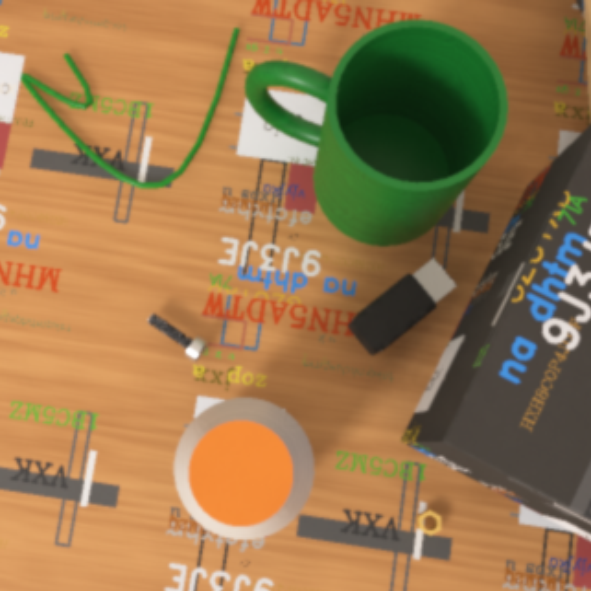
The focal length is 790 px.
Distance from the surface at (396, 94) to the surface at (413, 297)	9.2 cm
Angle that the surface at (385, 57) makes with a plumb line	0 degrees
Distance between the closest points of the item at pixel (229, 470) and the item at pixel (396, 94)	9.0 cm
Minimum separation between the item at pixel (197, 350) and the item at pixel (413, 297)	6.4 cm
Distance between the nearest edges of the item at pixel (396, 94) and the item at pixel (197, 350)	8.1 cm
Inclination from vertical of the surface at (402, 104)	0 degrees
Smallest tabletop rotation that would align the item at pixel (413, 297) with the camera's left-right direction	39 degrees
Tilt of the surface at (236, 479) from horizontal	0 degrees
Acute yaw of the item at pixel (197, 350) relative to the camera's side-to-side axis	34 degrees
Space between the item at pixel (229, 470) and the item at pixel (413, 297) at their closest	5.0 cm
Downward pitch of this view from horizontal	79 degrees
